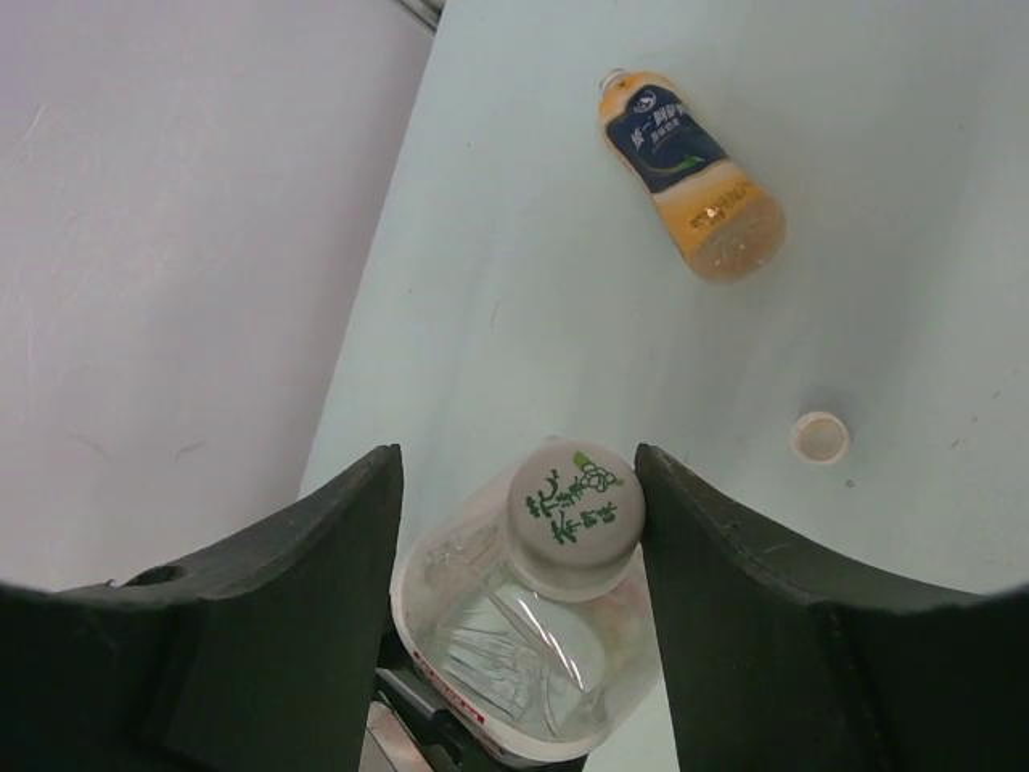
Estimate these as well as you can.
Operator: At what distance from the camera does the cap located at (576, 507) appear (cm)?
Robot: That's 13.3 cm.
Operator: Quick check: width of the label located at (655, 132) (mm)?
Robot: That'd be about 49 mm.
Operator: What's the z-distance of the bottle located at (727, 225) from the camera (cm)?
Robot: The bottle located at (727, 225) sits about 39.3 cm away.
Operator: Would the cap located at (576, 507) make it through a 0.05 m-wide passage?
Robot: Yes.
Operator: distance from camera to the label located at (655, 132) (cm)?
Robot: Somewhere near 44.3 cm.
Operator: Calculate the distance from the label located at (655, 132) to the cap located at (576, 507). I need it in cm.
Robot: It's about 38.2 cm.
